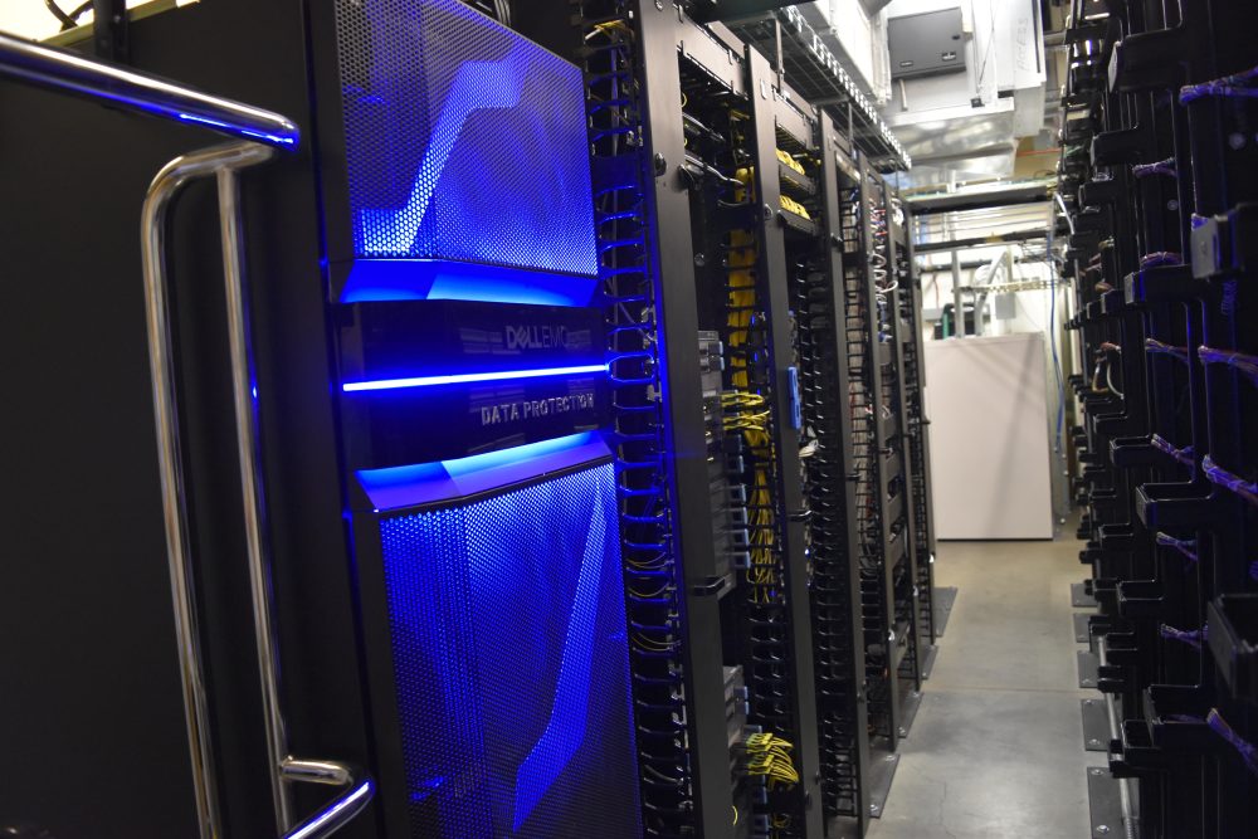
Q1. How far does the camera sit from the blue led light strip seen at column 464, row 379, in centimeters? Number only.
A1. 267.7

